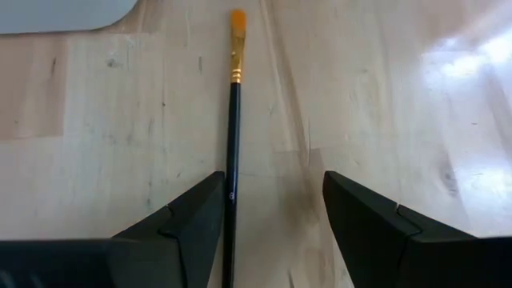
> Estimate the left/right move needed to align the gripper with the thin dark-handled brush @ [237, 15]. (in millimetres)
18 millimetres to the left
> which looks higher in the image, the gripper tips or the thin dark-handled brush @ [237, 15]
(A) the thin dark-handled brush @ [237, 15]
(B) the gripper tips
(A)
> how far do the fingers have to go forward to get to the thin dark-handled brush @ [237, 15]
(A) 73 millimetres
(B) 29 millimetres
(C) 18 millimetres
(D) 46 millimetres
(B)
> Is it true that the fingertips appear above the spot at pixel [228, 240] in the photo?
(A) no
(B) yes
(B)
